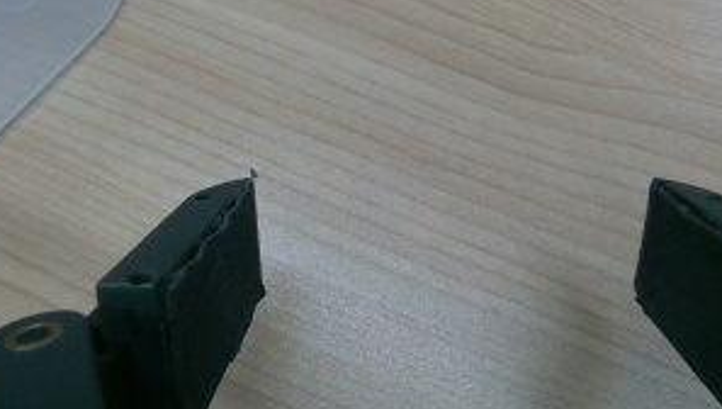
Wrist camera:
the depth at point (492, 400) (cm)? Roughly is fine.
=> 10
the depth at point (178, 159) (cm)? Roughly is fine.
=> 13
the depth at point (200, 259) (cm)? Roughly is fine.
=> 7
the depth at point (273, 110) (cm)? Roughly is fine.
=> 13
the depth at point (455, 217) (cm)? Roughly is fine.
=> 12
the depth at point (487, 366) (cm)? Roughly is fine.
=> 11
